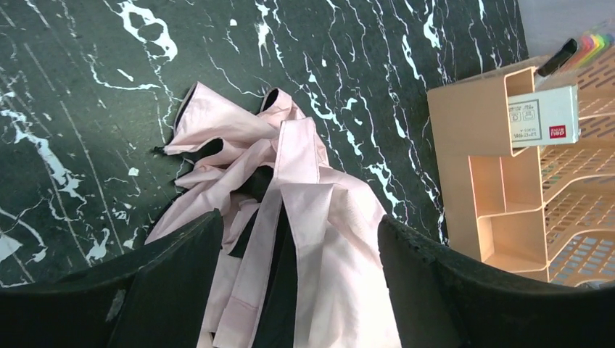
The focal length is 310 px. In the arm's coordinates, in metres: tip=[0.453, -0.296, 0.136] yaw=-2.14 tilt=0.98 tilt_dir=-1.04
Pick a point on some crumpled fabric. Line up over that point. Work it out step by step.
Crumpled fabric: pixel (341, 217)
Spot straight below the gripper: (295, 213)
Offset right in the image ≈ 0.035 m
Offset up in the image ≈ -0.006 m
Image right, in the arm's axes = (cos(yaw), sin(yaw)) = (cos(-2.14), sin(-2.14)) = (-0.539, -0.842)
Image up, in the arm's axes = (-sin(yaw), cos(yaw)) = (0.842, -0.539)
Move = offset right × image right + offset up × image up = 0.035 × (-0.539, -0.842) + (-0.006) × (0.842, -0.539) = (-0.024, -0.026) m
New position = tip + move = (0.453, -0.296) + (-0.024, -0.026) = (0.429, -0.322) m
Distance to move = √((-0.024)² + (-0.026)²) = 0.035 m
Lined up to begin with (within 0.02 m)? 0.035 ≥ 0.02, so no
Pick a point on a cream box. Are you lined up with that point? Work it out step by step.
Cream box: pixel (542, 116)
Spot straight below the gripper: (295, 213)
Offset right in the image ≈ 0.292 m
Offset up in the image ≈ 0.071 m
Image right, in the arm's axes = (cos(yaw), sin(yaw)) = (cos(-2.14), sin(-2.14)) = (-0.539, -0.842)
Image up, in the arm's axes = (-sin(yaw), cos(yaw)) = (0.842, -0.539)
Move = offset right × image right + offset up × image up = 0.292 × (-0.539, -0.842) + 0.071 × (0.842, -0.539) = (-0.098, -0.284) m
New position = tip + move = (0.453, -0.296) + (-0.098, -0.284) = (0.355, -0.580) m
Distance to move = √((-0.098)² + (-0.284)²) = 0.300 m
Lined up (within 0.02 m)? 0.300 ≥ 0.02, so no
